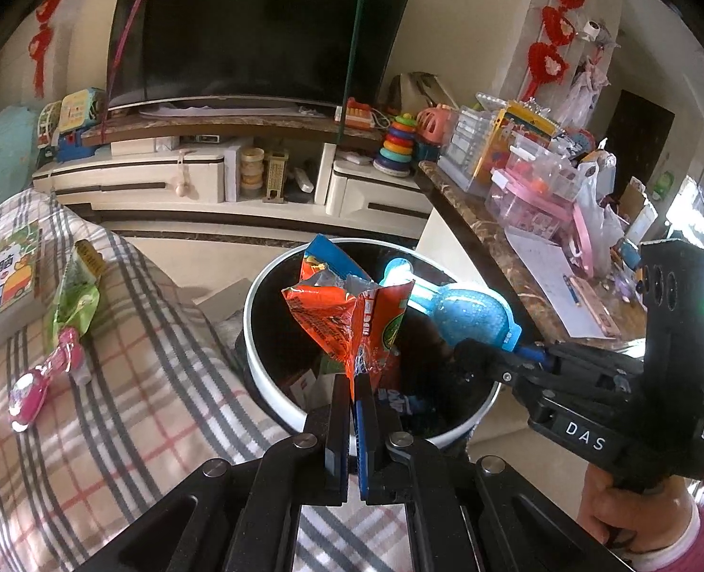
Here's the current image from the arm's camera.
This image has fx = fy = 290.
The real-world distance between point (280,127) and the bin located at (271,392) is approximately 97.7 cm.
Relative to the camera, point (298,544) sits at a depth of 10.7 cm.
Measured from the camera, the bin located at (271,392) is 15.2 cm away.
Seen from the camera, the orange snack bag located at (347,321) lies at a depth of 11.8 cm.
